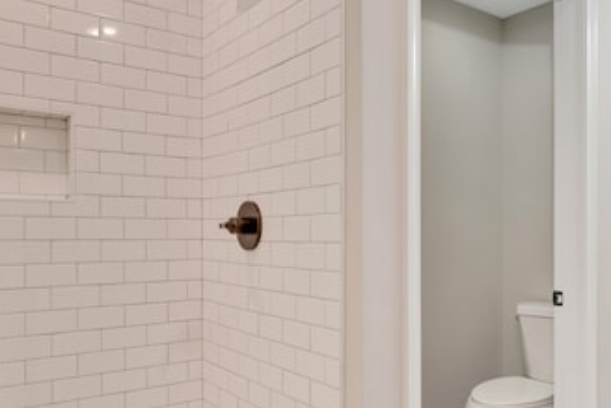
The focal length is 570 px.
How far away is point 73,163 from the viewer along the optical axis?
2.08 metres

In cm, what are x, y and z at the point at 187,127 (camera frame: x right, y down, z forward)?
(-45, -29, 231)

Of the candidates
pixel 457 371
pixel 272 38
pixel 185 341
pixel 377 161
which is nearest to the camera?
pixel 377 161

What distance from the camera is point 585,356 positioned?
6.60 ft

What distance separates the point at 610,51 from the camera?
217 cm

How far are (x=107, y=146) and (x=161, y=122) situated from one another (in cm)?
22

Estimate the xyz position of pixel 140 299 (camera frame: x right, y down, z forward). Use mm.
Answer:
(-599, 357, 2171)

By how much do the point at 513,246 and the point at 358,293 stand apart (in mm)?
2107

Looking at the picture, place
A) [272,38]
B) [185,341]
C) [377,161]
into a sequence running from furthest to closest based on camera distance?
1. [185,341]
2. [272,38]
3. [377,161]

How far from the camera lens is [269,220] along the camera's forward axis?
184 centimetres

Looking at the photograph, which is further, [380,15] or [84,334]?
[84,334]

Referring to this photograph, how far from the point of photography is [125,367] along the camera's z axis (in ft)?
6.98

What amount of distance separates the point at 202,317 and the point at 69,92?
93 cm

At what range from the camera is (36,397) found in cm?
197

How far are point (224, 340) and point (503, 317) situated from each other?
1.90 meters

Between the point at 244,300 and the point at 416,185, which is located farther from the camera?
the point at 244,300

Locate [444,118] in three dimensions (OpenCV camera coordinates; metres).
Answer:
(0.77, -0.46, 3.11)

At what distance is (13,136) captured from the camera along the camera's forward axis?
2061mm

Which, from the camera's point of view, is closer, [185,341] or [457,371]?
[185,341]

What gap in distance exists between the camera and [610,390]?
209 centimetres

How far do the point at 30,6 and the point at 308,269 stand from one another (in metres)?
1.29

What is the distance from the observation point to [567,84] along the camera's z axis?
213 cm

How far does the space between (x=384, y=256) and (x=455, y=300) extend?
5.77 ft
